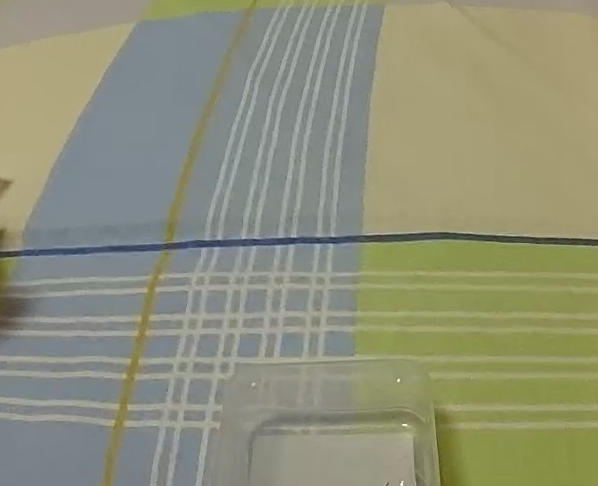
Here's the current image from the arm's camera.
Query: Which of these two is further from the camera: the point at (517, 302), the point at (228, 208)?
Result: The point at (228, 208).
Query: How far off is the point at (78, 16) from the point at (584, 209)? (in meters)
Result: 0.324 m.
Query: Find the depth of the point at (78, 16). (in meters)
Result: 0.389 m.
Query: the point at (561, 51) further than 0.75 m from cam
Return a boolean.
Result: False
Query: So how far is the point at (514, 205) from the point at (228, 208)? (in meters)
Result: 0.110 m.
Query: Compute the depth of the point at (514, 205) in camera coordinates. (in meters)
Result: 0.240 m.
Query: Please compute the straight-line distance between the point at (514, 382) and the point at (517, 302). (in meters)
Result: 0.031 m.
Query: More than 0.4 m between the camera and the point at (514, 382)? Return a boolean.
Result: False
